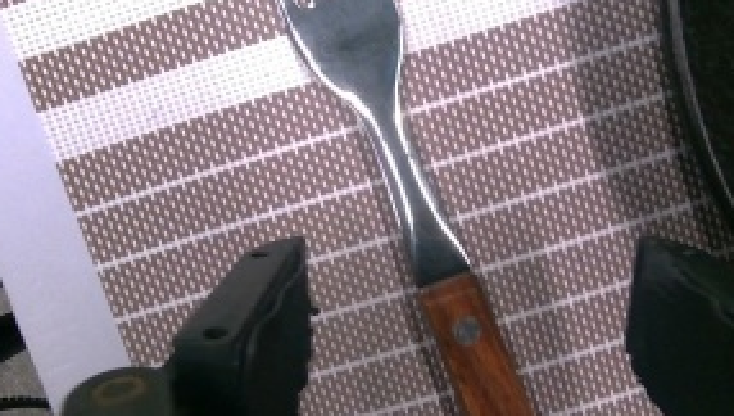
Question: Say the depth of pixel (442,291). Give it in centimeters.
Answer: 12.0 centimeters.

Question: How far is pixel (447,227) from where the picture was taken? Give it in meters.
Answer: 0.123 meters.

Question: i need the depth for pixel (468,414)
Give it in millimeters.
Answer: 121 millimeters.

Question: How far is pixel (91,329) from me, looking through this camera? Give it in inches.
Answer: 5.3 inches.

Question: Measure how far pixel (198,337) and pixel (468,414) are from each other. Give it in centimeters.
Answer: 7.5 centimeters.

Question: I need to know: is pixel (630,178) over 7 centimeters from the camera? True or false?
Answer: True.

